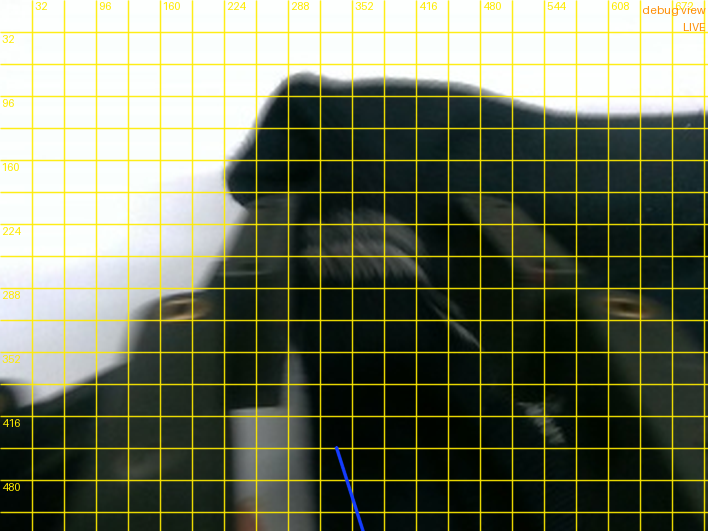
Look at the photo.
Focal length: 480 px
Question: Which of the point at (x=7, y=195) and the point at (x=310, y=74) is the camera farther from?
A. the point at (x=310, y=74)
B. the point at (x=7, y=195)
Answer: A

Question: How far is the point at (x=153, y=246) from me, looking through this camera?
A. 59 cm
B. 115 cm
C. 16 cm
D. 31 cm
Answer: C

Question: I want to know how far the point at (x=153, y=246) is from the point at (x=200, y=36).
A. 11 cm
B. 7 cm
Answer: A

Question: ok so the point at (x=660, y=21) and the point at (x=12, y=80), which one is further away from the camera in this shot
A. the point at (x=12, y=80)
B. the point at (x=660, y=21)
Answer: B

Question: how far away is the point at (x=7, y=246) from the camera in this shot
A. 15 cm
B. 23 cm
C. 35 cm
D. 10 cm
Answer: A

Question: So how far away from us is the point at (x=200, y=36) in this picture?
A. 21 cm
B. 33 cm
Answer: A

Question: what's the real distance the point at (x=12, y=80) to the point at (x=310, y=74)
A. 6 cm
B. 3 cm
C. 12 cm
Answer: C

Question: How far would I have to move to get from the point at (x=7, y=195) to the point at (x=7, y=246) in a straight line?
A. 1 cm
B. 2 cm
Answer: B

